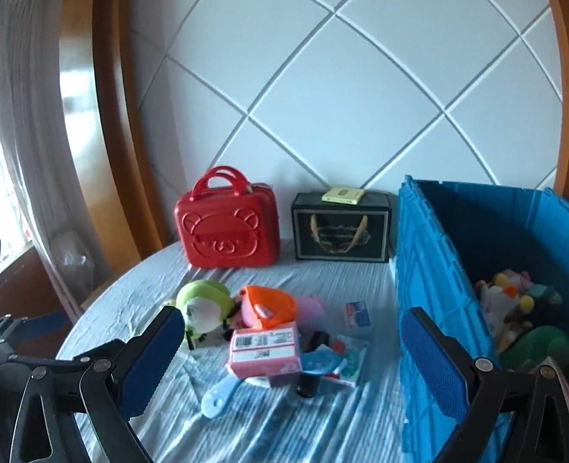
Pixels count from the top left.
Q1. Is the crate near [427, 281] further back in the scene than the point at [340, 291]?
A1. No.

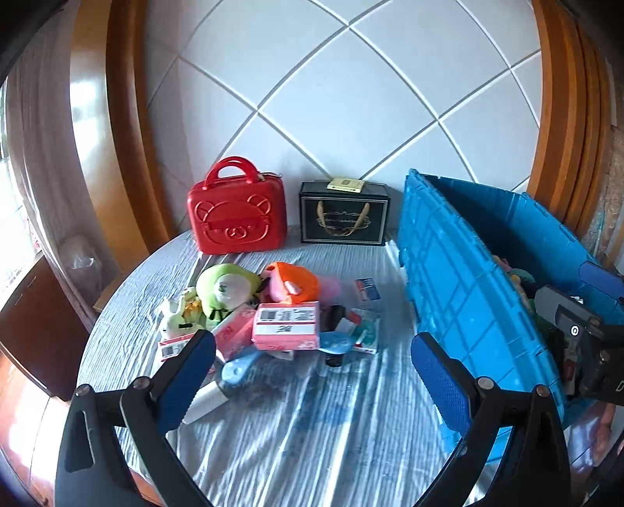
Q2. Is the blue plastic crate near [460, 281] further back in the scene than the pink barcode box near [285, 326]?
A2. No.

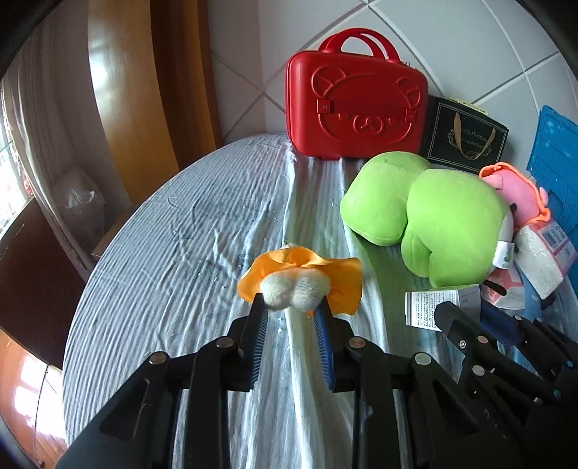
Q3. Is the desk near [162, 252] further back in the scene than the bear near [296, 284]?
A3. Yes.

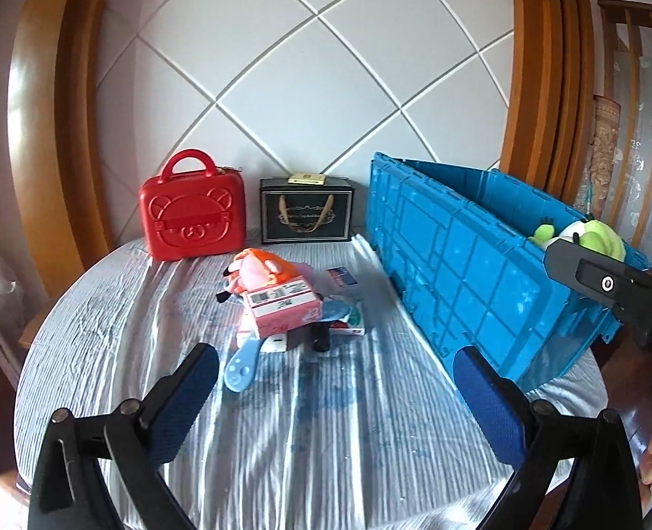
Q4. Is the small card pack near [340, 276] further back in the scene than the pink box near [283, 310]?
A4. Yes.

